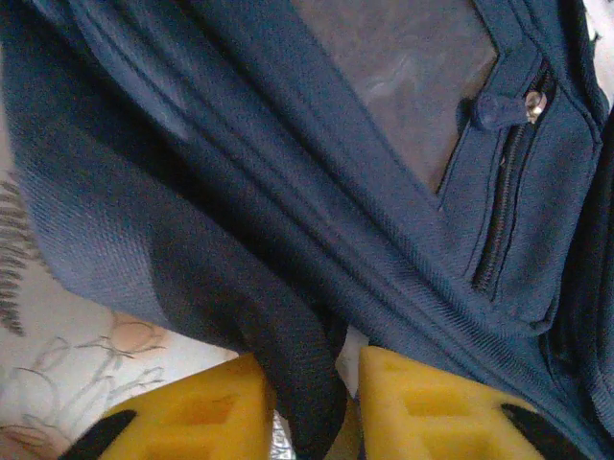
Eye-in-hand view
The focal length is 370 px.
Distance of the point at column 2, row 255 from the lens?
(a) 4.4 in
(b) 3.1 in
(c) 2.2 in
(a) 4.4 in
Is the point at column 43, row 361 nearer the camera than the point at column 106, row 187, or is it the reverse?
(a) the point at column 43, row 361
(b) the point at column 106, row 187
(b) the point at column 106, row 187
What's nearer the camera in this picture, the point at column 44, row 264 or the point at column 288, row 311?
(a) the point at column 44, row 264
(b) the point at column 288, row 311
(b) the point at column 288, row 311
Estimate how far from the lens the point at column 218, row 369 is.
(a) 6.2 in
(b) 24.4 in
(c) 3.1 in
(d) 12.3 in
(c) 3.1 in
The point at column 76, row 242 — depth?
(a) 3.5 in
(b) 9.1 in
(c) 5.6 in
(a) 3.5 in
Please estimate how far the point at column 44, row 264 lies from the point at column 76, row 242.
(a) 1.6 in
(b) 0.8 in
(a) 1.6 in
